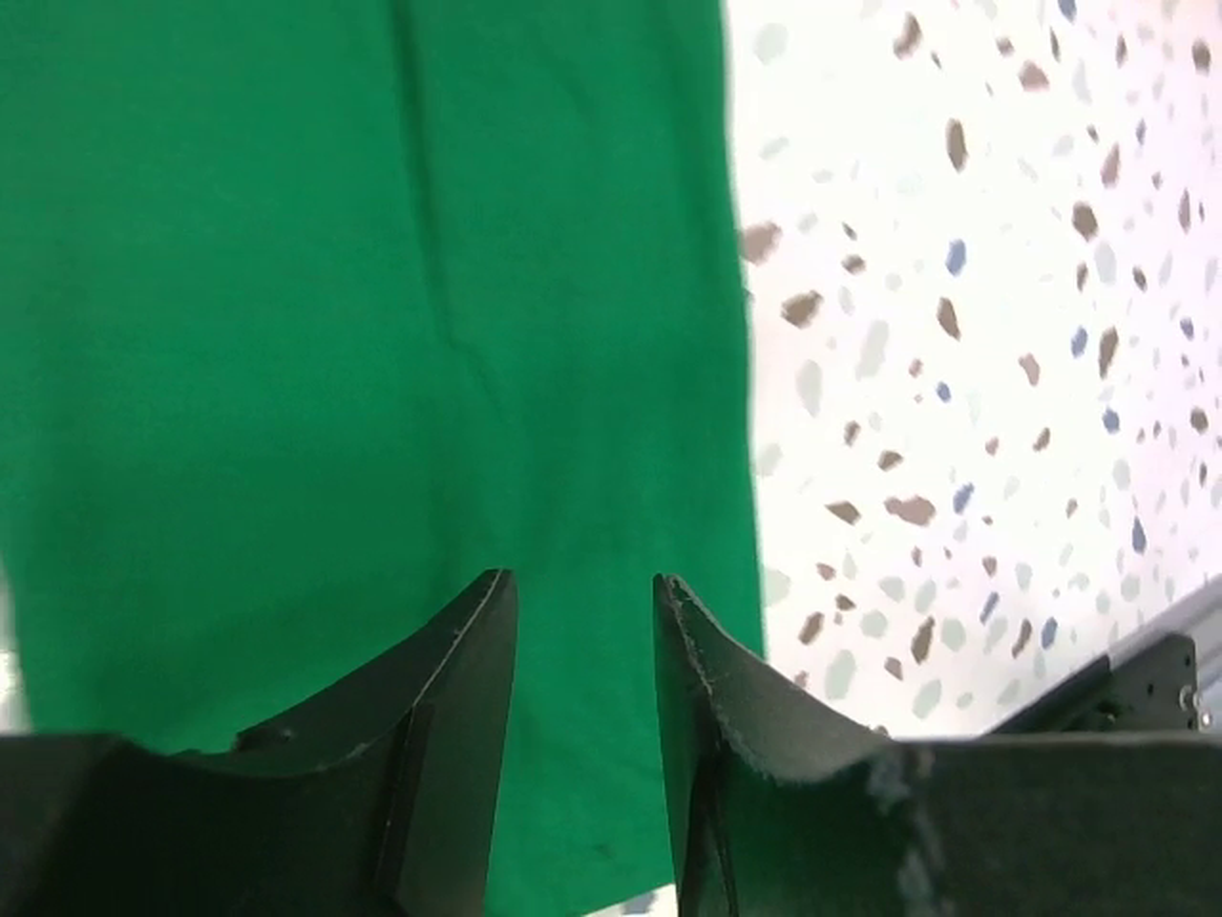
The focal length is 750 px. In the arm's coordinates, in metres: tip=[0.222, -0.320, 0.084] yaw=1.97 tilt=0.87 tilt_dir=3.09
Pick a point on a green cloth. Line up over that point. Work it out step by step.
Green cloth: pixel (375, 323)
Going straight down, the gripper lands at: (470, 528)
Error right in the image ≈ -0.025 m
Error up in the image ≈ 0.056 m
Image right, in the arm's axes = (cos(yaw), sin(yaw)) = (cos(1.97), sin(1.97)) = (-0.389, 0.921)
Image up, in the arm's axes = (-sin(yaw), cos(yaw)) = (-0.921, -0.389)
Move = error right × image right + error up × image up = -0.025 × (-0.389, 0.921) + 0.056 × (-0.921, -0.389) = (-0.042, -0.045) m
New position = tip + move = (0.222, -0.320) + (-0.042, -0.045) = (0.180, -0.365) m
Length of the move = √((-0.042)² + (-0.045)²) = 0.062 m
Lined up before moving (within 0.02 m)? 0.062 ≥ 0.02, so no
